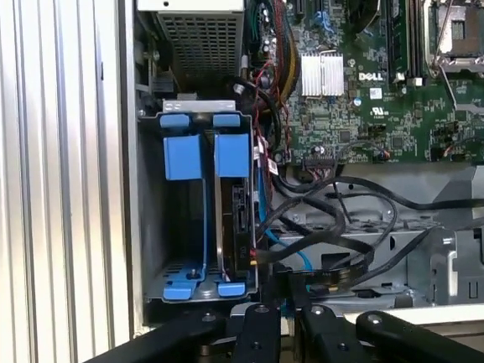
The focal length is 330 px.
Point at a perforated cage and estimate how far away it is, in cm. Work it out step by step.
Position in the image: (206, 39)
Edges: (173, 46), (241, 46)
Size in the image = 241 − 173 = 68 px
Real size ≈ 4.9 cm
Distance = focal length × real size ÷ size in the image = 330 × 4.9 ÷ 68 = 23.8 cm
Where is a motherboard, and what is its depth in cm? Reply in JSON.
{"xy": [413, 66], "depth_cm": 34.3}
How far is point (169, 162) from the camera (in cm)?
20.2
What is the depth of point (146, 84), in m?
0.213
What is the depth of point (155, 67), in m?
0.224
